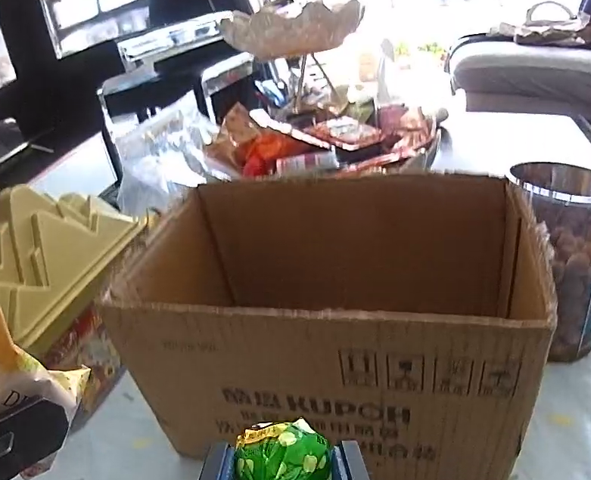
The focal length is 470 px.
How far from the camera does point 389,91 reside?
0.76 meters

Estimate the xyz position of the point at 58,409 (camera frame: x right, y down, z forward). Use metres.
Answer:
(-0.070, 0.047, 0.117)

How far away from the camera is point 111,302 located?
23.1 cm

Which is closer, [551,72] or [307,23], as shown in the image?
[307,23]

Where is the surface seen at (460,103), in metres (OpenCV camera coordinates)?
(0.673, -0.588, 1.800)

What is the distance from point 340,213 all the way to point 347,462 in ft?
0.78

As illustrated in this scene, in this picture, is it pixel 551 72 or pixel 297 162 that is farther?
pixel 551 72

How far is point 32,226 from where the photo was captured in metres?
0.35

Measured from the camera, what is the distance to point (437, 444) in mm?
218

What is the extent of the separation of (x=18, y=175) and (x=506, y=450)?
5.294 ft

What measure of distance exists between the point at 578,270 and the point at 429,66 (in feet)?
12.38

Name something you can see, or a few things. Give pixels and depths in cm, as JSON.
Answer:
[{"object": "open brown cardboard box", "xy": [337, 354], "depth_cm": 20.1}, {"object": "green foil-wrapped lollipop", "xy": [284, 463], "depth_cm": 10.3}]

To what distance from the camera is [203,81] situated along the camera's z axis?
193.1 centimetres

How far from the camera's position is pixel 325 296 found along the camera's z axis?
37.0cm

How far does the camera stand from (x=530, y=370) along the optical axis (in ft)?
0.57

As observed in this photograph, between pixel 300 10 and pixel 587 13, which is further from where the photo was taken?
pixel 587 13

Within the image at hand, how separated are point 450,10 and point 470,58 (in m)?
2.43

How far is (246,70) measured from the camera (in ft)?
7.72
